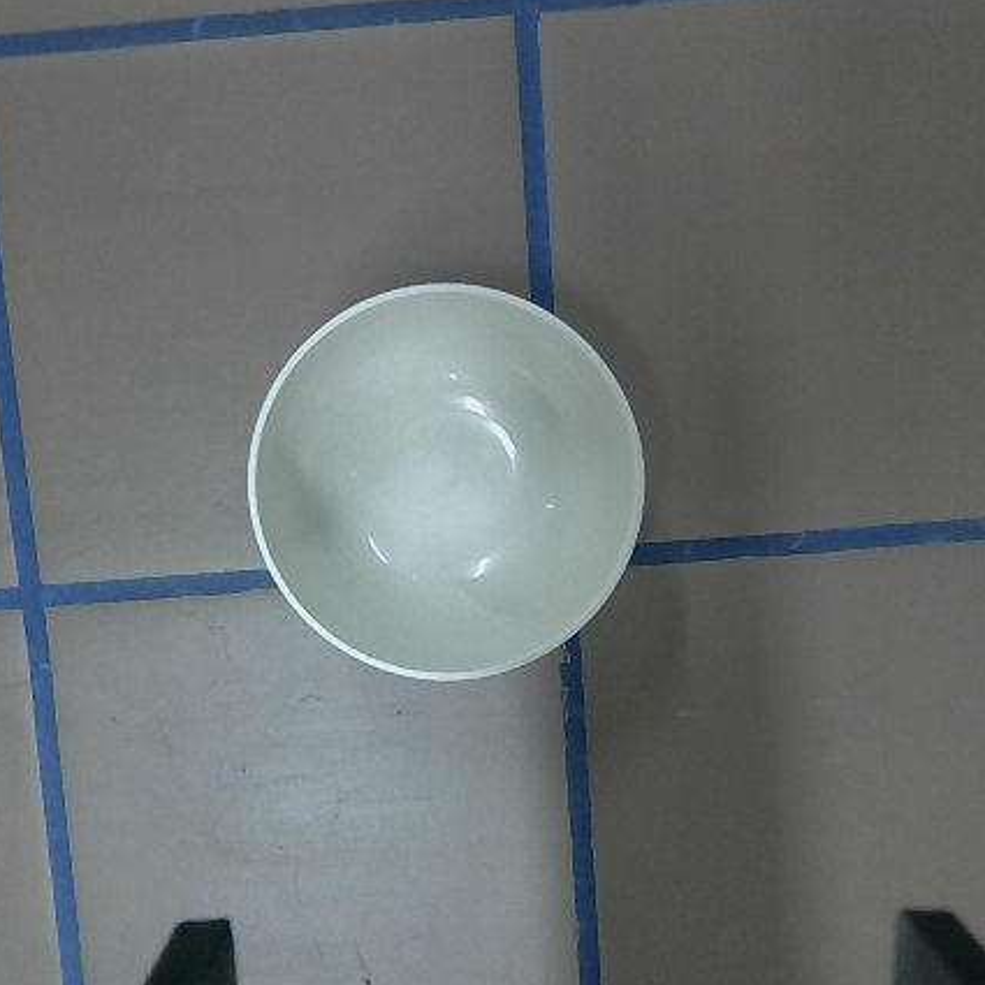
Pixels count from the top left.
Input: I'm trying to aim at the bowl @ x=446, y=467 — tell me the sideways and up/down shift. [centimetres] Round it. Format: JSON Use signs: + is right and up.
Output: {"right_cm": -3, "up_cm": 6}
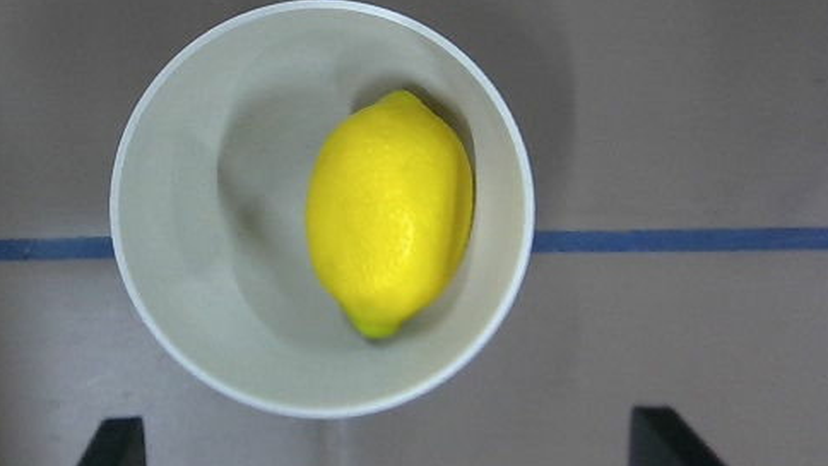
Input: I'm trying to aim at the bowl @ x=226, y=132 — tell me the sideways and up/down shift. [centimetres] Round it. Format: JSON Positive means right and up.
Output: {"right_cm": -5, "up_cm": 4}
